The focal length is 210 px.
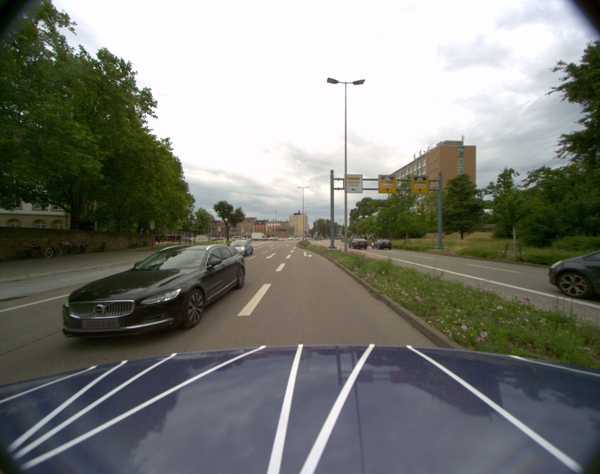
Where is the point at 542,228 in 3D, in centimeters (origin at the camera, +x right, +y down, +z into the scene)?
(2220, -98, 1939)

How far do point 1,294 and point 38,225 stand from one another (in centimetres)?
4980

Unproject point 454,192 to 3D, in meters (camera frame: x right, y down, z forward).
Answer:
(24.21, -7.33, 33.19)

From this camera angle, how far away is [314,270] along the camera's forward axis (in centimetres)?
1063

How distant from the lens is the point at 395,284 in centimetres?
609

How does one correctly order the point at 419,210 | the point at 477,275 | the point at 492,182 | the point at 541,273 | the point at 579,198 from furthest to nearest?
the point at 419,210, the point at 492,182, the point at 579,198, the point at 541,273, the point at 477,275

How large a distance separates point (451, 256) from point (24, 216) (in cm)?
6548

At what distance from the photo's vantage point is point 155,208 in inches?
908

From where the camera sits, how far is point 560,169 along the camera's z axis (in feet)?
81.5

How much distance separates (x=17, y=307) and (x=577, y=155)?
30172 millimetres

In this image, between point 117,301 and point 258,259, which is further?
point 258,259

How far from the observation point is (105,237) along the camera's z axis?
2350 cm

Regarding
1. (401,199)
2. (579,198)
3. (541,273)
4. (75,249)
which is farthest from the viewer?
(401,199)

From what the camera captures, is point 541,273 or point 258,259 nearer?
point 541,273

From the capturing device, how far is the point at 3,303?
642 centimetres

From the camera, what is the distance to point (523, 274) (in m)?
9.39

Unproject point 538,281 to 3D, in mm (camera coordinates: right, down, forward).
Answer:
(9033, 1582, 8010)

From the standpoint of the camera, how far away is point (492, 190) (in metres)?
32.4

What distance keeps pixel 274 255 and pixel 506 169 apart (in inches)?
1458

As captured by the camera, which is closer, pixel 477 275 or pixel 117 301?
pixel 117 301

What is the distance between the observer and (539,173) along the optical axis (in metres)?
24.3

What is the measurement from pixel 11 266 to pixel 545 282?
85.1 ft

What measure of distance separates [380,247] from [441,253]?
26.8 feet
